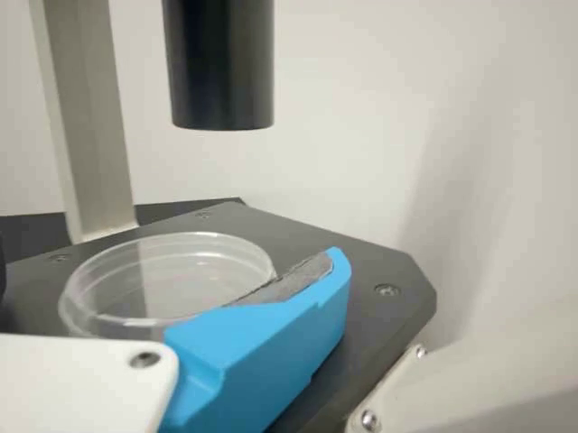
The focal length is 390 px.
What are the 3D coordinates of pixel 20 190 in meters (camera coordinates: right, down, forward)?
(-0.580, -0.053, 0.857)

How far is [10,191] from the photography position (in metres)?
0.85

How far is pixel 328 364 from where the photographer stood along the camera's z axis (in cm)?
12.4

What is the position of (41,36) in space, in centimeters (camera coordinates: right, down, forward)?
(-14.3, -10.3, 22.9)

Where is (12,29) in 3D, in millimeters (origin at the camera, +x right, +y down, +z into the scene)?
(-524, -353, 749)

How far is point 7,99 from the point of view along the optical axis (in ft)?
2.58

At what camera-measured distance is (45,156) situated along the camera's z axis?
846 millimetres

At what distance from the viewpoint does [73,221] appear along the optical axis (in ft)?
0.89

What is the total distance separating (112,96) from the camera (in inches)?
10.36

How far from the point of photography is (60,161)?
0.26 meters

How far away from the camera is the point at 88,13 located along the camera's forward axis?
0.24m

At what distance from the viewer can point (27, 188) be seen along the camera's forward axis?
2.822ft
